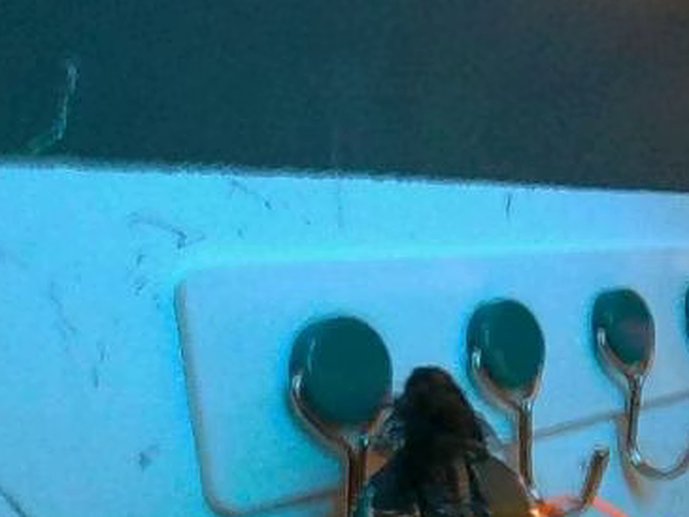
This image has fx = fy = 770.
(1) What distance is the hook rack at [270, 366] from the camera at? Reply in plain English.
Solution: The depth is 12.3 centimetres.
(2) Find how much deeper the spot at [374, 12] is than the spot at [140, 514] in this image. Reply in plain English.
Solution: Around 6.1 centimetres deeper.
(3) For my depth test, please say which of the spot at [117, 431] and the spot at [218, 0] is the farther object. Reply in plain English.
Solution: The spot at [218, 0], by depth.
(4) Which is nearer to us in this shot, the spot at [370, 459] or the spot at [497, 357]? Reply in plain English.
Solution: The spot at [370, 459], it seems.
